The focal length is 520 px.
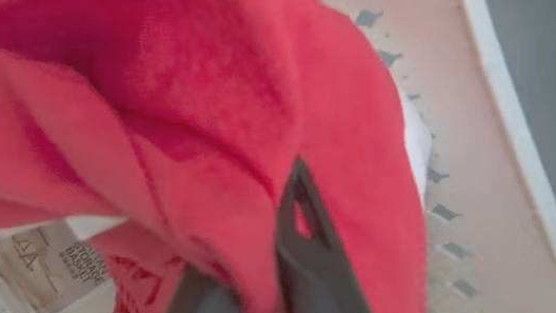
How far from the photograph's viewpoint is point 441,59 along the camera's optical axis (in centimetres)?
12.7

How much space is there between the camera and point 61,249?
8.05 inches

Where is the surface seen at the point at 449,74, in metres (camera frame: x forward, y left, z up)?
(0.128, -0.043, 0.021)

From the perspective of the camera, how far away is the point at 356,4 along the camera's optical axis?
0.451 ft

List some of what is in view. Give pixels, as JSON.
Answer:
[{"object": "clothing", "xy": [50, 89]}]

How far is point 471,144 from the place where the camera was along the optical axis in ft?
0.438

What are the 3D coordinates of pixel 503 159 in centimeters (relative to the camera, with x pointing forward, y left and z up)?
(12.8, -5.7, -0.1)

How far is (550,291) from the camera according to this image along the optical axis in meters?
0.132

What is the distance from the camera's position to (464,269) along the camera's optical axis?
151 millimetres

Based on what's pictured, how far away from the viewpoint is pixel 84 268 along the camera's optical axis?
206 mm

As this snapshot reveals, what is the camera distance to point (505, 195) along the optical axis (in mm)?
132
